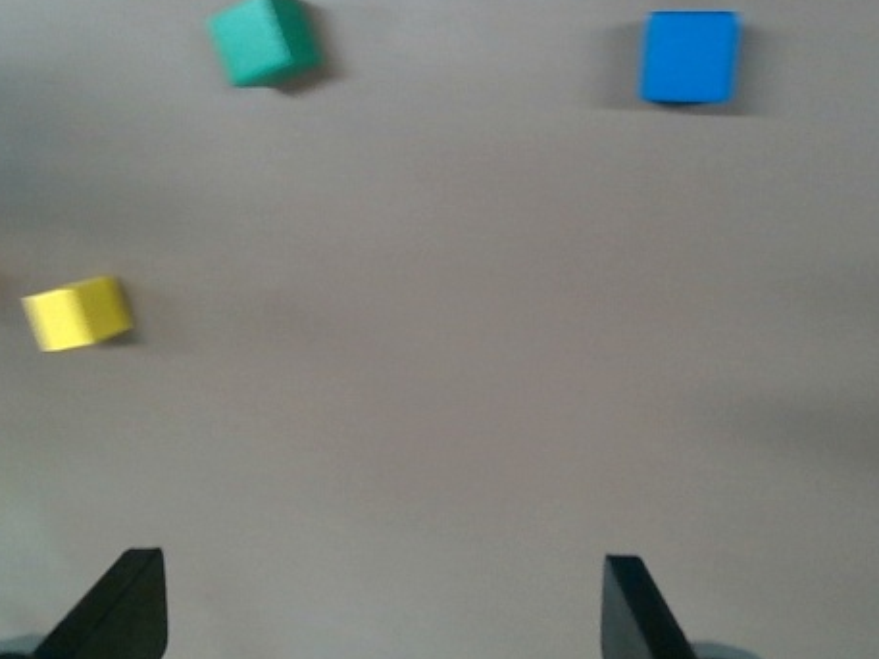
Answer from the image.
Q: Could the gripper sweep through the whole left half of the photo and hit the yellow cube located at 75,316?
Options: yes | no
A: yes
Q: If the picture were reflected across its vertical centre line, is the yellow cube located at 75,316 then to the left or right of the blue cube located at 691,47?
Options: left | right
A: right
Q: If both were identical tools, which would look larger to this wrist camera, the blue cube located at 691,47 or the yellow cube located at 75,316?
Options: the yellow cube | the blue cube
A: the blue cube
